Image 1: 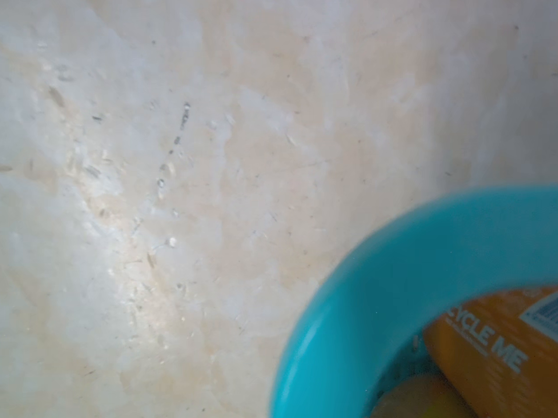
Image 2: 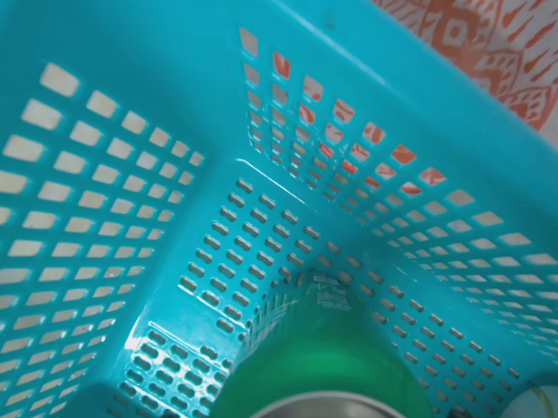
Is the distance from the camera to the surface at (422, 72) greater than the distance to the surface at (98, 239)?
no
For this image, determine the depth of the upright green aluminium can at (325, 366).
0.069 m
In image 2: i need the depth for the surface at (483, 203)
0.084 m
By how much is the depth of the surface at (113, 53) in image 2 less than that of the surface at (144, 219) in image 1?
0.045 m
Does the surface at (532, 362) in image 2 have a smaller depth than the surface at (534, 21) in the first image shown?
no
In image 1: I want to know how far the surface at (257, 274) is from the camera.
0.146 m
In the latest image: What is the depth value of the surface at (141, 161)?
0.131 m
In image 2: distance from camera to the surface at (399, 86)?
0.072 m
